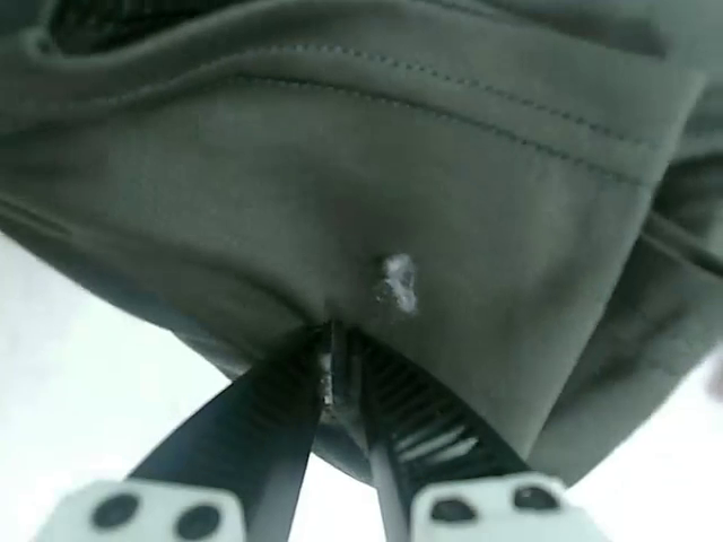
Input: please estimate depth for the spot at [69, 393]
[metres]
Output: 0.128 m, roughly.
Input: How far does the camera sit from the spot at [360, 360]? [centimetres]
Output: Approximately 11.4 cm.
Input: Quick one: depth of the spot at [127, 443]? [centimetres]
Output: Maybe 13.3 cm.
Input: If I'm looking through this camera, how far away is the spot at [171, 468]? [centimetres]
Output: About 8.2 cm.
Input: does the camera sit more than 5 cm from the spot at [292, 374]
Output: Yep
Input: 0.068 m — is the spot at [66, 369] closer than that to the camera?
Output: Nope
